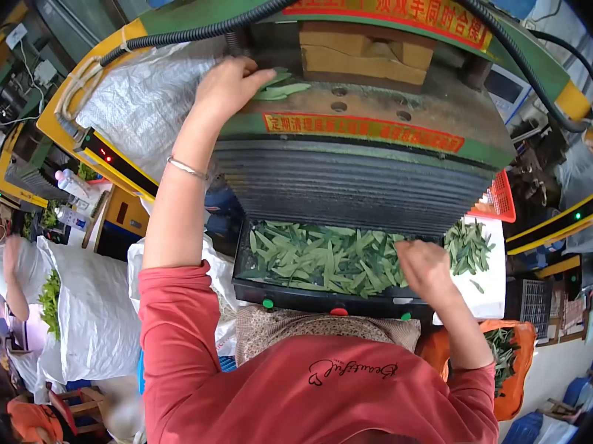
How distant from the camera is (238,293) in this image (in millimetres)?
637

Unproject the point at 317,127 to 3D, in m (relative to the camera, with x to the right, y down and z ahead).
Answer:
(0.028, -0.124, 0.284)

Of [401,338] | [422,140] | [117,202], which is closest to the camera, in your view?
[422,140]

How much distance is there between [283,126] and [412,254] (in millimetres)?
248

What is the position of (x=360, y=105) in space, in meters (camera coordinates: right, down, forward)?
(0.082, -0.148, 0.256)

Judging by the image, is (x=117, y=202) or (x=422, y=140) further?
(x=117, y=202)

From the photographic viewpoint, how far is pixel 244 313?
1.676ft

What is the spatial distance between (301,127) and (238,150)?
113mm

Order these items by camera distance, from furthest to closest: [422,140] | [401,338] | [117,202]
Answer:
1. [117,202]
2. [401,338]
3. [422,140]

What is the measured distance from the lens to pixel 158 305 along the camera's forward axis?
0.636 feet

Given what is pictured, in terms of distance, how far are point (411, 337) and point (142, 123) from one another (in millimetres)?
700

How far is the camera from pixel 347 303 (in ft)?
1.55

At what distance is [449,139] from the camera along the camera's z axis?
9.67 inches

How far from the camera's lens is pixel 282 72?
28.5cm

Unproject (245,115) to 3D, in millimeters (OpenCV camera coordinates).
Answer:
(-69, -145, 283)

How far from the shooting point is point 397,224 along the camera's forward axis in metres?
0.47

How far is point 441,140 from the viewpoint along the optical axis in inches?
9.92

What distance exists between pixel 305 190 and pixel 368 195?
11.1cm

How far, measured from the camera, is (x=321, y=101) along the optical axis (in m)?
0.26

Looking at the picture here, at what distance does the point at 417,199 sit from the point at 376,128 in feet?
0.56

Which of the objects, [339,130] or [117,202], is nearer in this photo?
[339,130]

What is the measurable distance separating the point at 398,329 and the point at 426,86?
0.50m

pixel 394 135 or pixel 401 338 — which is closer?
pixel 394 135
